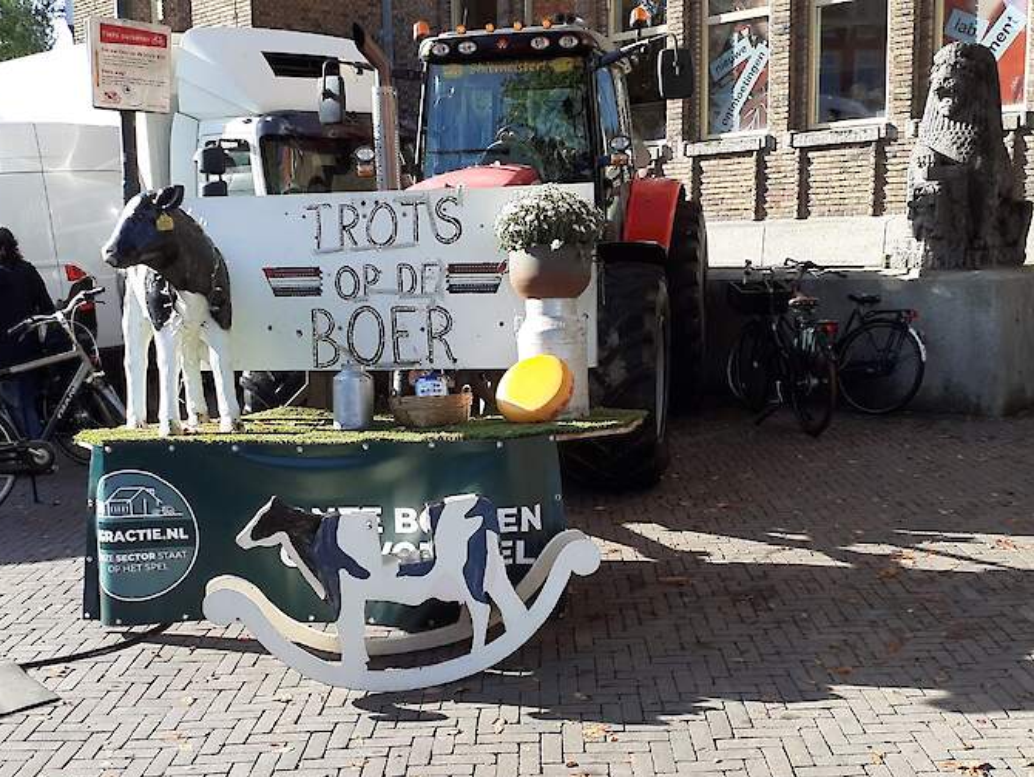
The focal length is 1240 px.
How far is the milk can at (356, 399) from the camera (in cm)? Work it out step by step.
Endpoints: (351, 360), (351, 430)
Real span ~ 31.7 cm
Span in pixels = 430 - 360 = 70 px
Distance = focal length * real span / span in pixels = 1240 * 31.7 / 70 = 561.5 cm
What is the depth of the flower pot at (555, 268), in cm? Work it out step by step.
Endpoints: (507, 272), (594, 271)
Real span ~ 39.5 cm
Span in pixels = sqrt((594 - 507)**2 + (272 - 271)**2) = 87 px
Distance = focal length * real span / span in pixels = 1240 * 39.5 / 87 = 563.0 cm
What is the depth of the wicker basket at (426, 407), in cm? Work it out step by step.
Endpoints: (391, 412), (471, 406)
Real span ~ 36.4 cm
Span in pixels = sqrt((471 - 391)**2 + (412 - 406)**2) = 80 px
Distance = focal length * real span / span in pixels = 1240 * 36.4 / 80 = 564.2 cm
